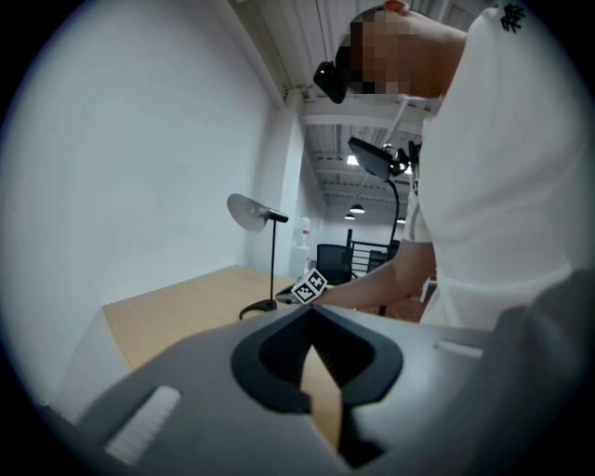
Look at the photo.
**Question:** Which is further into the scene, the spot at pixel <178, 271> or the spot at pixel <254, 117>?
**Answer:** spot at pixel <254, 117>

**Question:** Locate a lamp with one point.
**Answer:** <253, 215>

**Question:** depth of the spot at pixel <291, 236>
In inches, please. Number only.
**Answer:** 70.0

